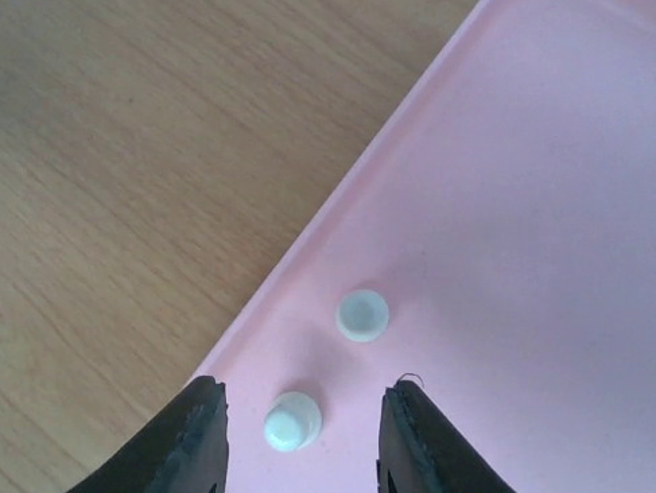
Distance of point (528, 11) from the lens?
Approximately 6.9 in.
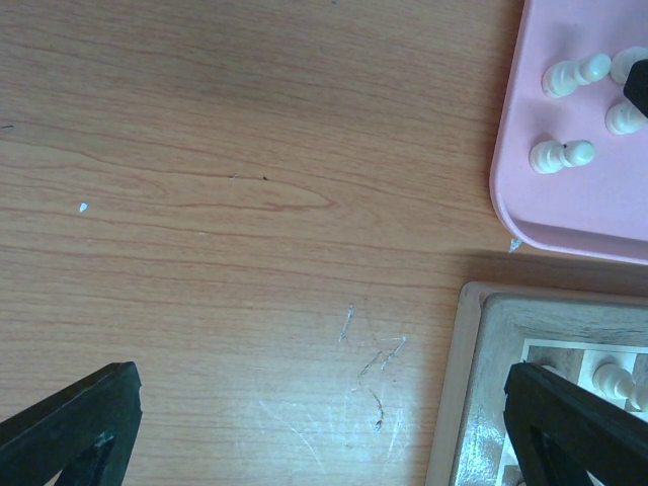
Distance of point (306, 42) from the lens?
Approximately 6.8 in.
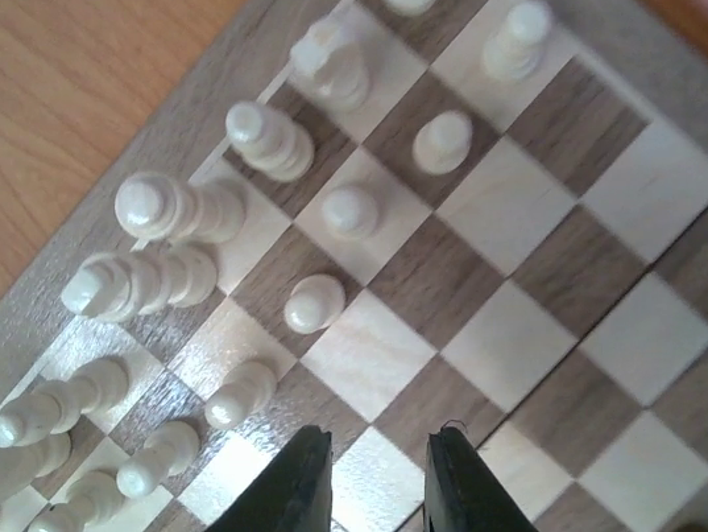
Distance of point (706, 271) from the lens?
Approximately 5.8 in.
